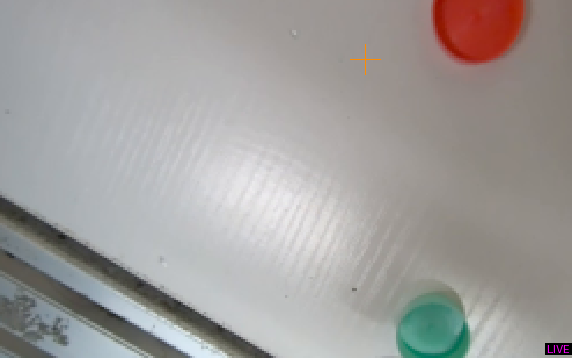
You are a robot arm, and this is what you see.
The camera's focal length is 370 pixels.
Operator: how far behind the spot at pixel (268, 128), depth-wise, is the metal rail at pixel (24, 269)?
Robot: 3.8 centimeters.
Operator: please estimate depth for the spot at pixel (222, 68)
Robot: 13.8 centimeters.
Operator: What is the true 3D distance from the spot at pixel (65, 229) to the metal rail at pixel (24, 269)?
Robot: 2.4 centimeters.
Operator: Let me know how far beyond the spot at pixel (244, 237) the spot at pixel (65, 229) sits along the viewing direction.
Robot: 2.2 centimeters.
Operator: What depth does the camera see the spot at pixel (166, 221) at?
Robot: 15.3 centimeters.
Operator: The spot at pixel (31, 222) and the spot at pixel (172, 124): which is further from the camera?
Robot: The spot at pixel (31, 222).
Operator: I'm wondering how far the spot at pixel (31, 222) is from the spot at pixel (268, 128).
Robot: 9.9 centimeters.
